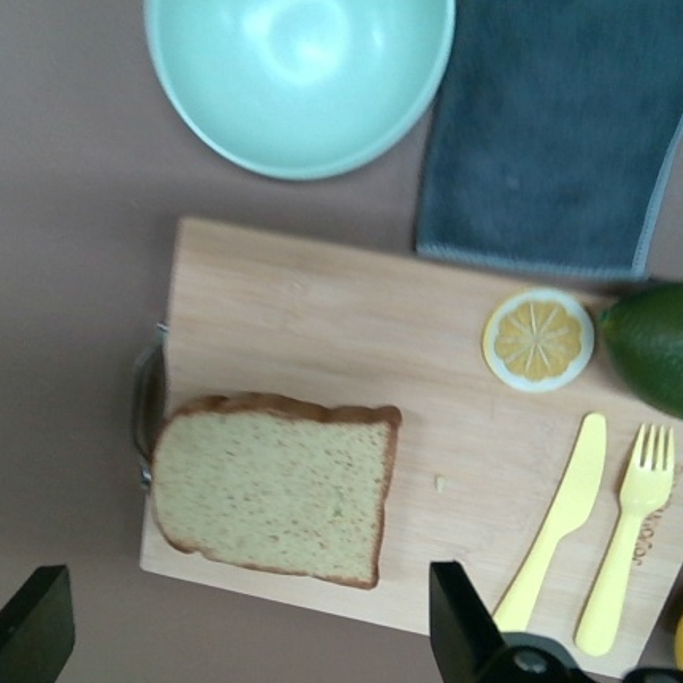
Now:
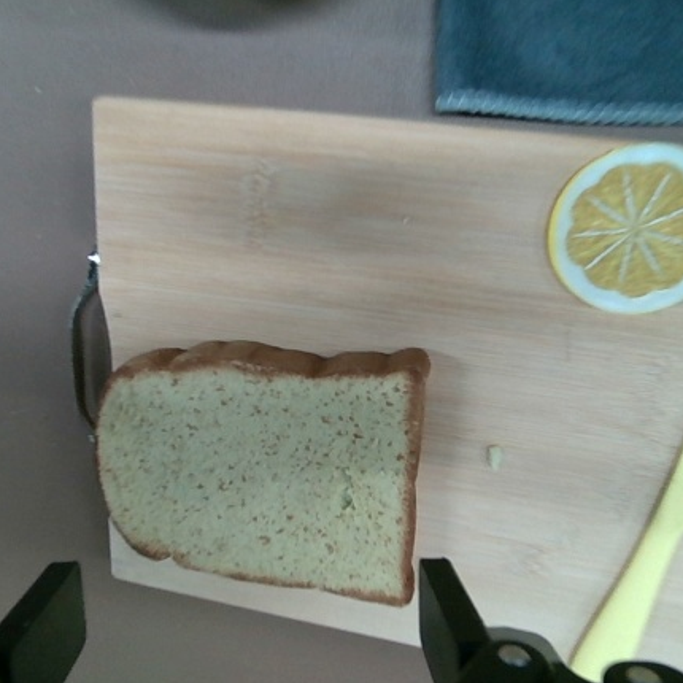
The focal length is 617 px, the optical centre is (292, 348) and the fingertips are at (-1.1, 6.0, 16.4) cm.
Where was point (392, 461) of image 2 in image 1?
[372, 483]
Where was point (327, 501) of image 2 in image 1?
[324, 510]
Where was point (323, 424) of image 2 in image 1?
[326, 455]
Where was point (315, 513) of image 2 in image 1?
[313, 519]
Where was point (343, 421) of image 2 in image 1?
[341, 454]
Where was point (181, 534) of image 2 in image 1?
[210, 533]
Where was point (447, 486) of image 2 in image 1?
[405, 503]
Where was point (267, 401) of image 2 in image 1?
[288, 437]
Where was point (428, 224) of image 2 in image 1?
[406, 324]
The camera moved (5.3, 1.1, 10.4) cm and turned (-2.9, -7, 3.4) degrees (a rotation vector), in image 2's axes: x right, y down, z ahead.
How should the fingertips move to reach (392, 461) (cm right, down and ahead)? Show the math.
Same point in image 1: (372, 483)
Lens distortion: small
With the camera's turn undone = (372, 483) rotated by (2.9, 7, -3.4) degrees = (456, 446)
Disparity in x = 456 - 392 = 64 px
Pixels from centre = 456 - 292 = 164 px
Depth = (focal length × move right - pixels from centre × move ahead) / disparity = (617 × 5.3 - 164 × 10.4) / 64 = (3270.1 - 1705.6) / 64 = 1564.5 / 64 = 24.4 cm
Right of the camera = (x - centre x) × depth / focal length = (392 - 292) × 24.4 / 617 = 4.0 cm
Down from the camera = (y - centre y) × depth / focal length = (461 - 348) × 24.4 / 617 = 4.5 cm
From the fingertips = (right, down, depth) - fingertips = (4.0, 4.5, 24.4) - (-1.1, 6.0, 16.4) = (5.1, -1.5, 8.0) cm
Between the fingers? no
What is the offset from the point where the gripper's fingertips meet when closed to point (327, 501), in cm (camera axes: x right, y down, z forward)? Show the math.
Same point in image 1: (324, 510)
Lens distortion: small
With the camera's turn undone = (324, 510) rotated by (2.9, 7, -3.4) degrees = (408, 475)
Disparity in x = 408 - 327 = 81 px
Pixels from centre = 408 - 292 = 116 px
Depth = (focal length × move right - pixels from centre × move ahead) / disparity = (617 × 5.3 - 116 × 10.4) / 81 = (3270.1 - 1206.4) / 81 = 2063.7 / 81 = 25.5 cm
Right of the camera = (x - centre x) × depth / focal length = (327 - 292) × 25.5 / 617 = 1.4 cm
Down from the camera = (y - centre y) × depth / focal length = (501 - 348) × 25.5 / 617 = 6.3 cm
From the fingertips = (right, down, depth) - fingertips = (1.4, 6.3, 25.5) - (-1.1, 6.0, 16.4) = (2.5, 0.3, 9.1) cm
Between the fingers? no
